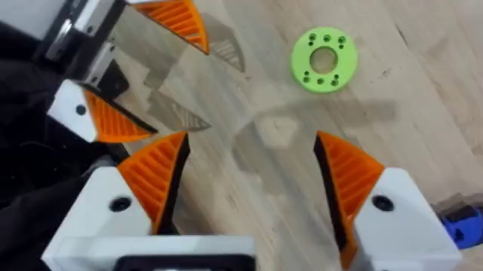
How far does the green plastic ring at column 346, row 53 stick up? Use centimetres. about 1.8 cm
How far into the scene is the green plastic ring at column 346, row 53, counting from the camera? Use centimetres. about 35.4 cm
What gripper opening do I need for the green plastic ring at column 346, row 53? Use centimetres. about 8.2 cm
